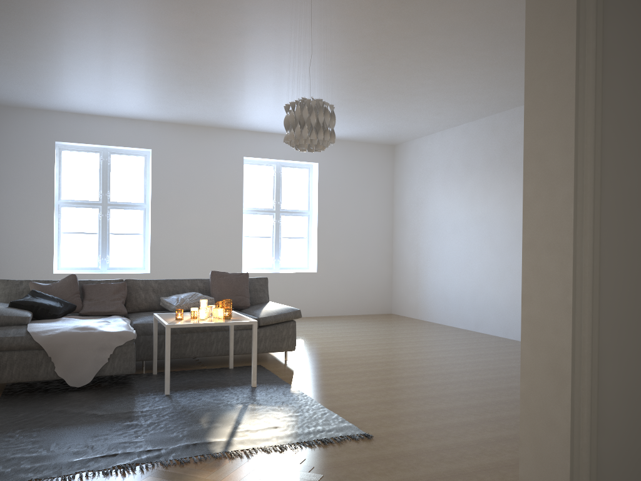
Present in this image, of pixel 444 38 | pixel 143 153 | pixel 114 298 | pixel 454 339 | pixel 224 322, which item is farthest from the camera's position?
pixel 143 153

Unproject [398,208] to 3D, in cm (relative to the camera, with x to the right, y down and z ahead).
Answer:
(128, -66, 909)

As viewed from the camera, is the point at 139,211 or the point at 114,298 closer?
the point at 114,298

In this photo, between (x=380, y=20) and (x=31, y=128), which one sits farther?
(x=31, y=128)

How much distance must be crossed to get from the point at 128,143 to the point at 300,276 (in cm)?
313

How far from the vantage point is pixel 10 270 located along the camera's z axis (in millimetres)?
6990

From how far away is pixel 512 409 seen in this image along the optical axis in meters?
3.71

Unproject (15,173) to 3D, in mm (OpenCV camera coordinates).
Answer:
(-3844, -952, 7005)

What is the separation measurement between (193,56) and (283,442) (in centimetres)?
358

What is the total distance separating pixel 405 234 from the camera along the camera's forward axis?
29.1 ft

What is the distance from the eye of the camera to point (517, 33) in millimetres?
4405

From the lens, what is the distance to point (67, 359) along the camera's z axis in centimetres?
398

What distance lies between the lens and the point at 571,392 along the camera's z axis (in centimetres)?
115

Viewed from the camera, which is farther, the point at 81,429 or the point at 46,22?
the point at 46,22

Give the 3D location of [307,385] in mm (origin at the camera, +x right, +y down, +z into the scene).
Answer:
(-104, 1053, 4294)

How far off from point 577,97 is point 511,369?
425 centimetres

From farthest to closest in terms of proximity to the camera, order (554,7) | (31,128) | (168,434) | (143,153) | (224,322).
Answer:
1. (143,153)
2. (31,128)
3. (224,322)
4. (168,434)
5. (554,7)

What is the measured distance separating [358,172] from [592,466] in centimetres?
799

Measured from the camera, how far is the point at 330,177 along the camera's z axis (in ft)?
28.7

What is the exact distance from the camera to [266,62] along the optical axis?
17.0 feet

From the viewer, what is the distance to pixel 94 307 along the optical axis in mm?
5035

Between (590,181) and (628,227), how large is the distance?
16 cm

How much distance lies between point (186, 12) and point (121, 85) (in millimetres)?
2208
